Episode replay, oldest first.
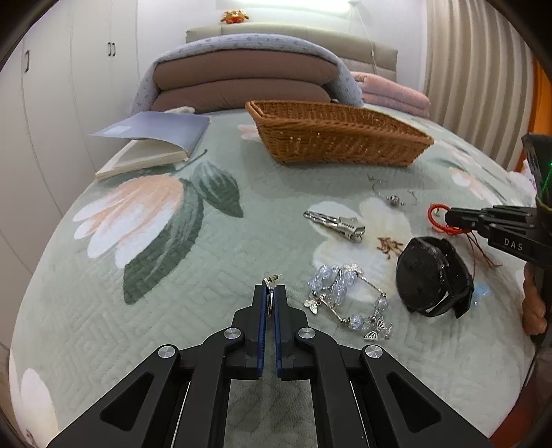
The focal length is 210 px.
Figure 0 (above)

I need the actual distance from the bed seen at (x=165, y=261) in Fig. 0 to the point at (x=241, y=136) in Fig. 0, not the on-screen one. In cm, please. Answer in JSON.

{"answer_cm": 28.9}

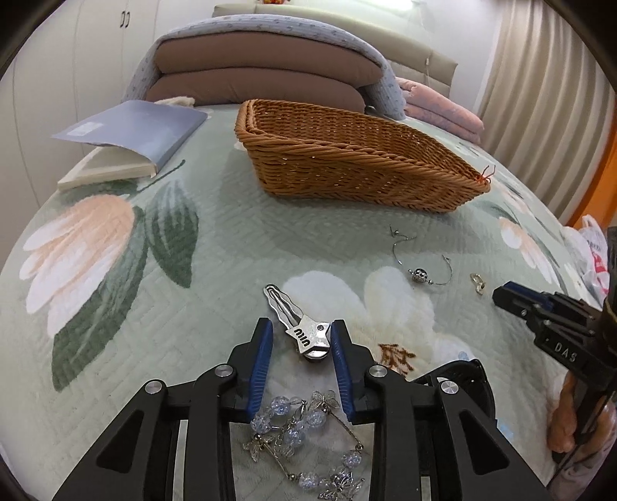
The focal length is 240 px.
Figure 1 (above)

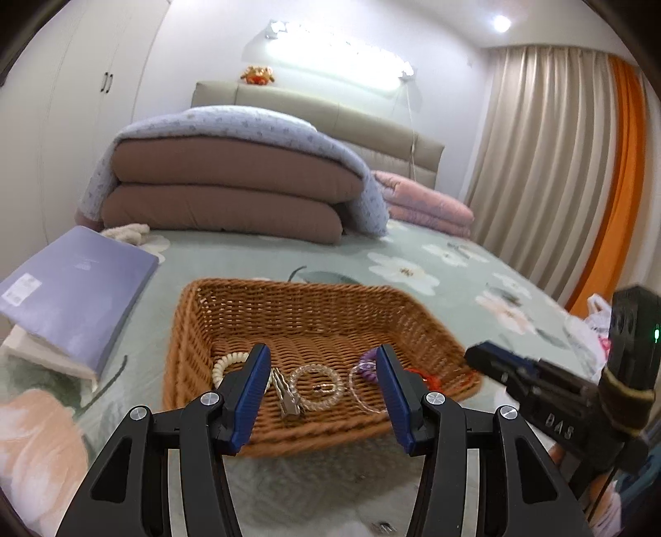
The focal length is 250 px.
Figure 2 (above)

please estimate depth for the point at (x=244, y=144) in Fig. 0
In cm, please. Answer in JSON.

{"answer_cm": 32.3}

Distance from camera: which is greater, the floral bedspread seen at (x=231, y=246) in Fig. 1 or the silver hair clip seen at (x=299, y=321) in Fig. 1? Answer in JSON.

{"answer": "floral bedspread"}

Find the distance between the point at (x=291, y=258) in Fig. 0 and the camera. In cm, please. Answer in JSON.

{"answer_cm": 15.3}

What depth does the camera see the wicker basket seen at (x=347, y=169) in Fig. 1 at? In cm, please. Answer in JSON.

{"answer_cm": 18.4}

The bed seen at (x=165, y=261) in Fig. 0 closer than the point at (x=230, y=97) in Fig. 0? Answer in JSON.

{"answer": true}

